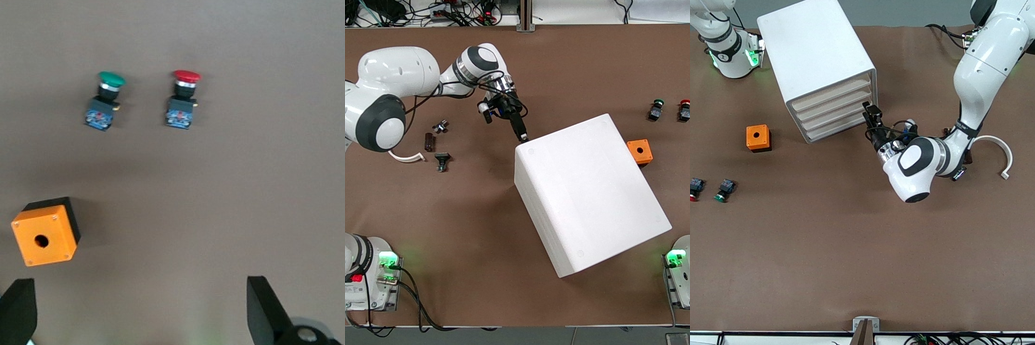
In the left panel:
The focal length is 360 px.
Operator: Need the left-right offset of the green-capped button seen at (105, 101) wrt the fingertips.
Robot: left 72 millimetres
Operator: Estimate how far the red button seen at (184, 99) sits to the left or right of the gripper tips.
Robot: right 41 millimetres
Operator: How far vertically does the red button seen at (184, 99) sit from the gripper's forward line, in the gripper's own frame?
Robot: up 94 millimetres
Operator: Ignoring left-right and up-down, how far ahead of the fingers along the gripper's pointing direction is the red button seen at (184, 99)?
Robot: approx. 362 millimetres
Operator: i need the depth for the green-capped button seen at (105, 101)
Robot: approx. 513 millimetres
